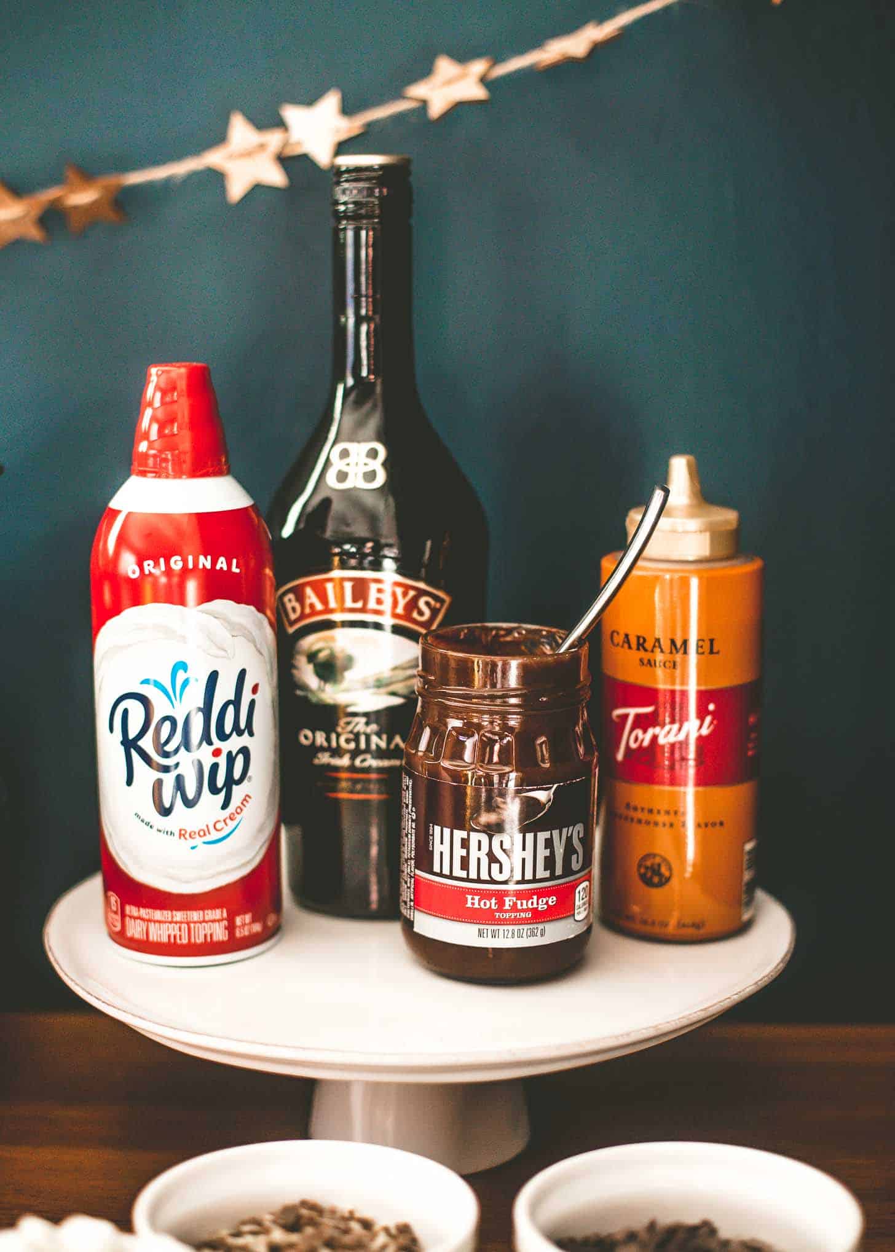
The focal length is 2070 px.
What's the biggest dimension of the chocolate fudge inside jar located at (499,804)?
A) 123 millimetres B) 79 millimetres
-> A
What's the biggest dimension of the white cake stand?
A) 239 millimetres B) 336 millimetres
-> A
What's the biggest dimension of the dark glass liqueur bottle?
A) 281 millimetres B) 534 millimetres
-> A
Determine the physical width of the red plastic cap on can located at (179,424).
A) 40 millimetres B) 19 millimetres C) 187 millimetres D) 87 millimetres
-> A
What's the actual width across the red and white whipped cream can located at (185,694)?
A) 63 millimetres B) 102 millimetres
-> A
